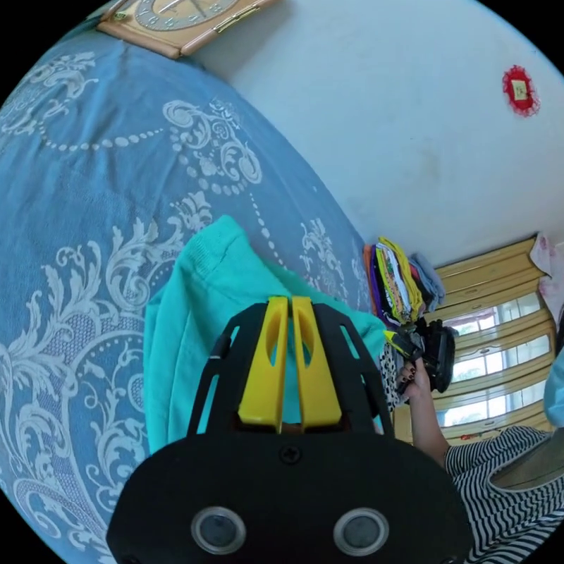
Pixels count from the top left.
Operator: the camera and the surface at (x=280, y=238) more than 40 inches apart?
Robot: no
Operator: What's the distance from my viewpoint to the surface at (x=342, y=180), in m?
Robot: Its depth is about 1.169 meters.
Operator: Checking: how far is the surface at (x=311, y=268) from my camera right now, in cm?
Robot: Looks like 69.3 centimeters.
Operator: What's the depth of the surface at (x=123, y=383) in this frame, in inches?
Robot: The surface at (x=123, y=383) sits about 7.0 inches away.
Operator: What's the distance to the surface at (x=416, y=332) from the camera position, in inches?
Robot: 60.0 inches or so.
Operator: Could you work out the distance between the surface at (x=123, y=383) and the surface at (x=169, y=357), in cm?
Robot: Around 7.4 centimeters, point to point.
